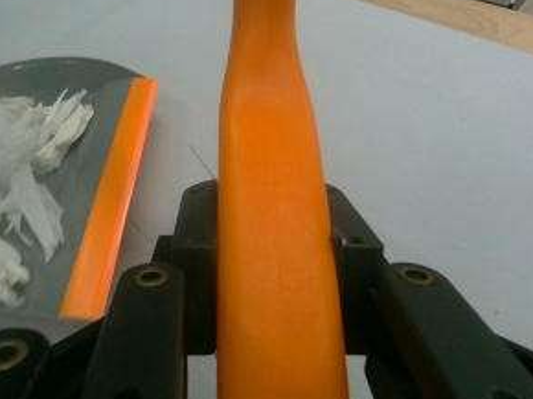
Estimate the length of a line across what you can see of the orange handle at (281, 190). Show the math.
True span ≈ 2.2 cm
Edges: (219, 194), (324, 188)
Apparent span = sqrt((324 - 219)^2 + (194 - 188)^2) = 105 px
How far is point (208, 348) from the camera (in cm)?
7.8
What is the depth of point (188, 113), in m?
0.292
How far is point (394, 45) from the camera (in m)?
0.322
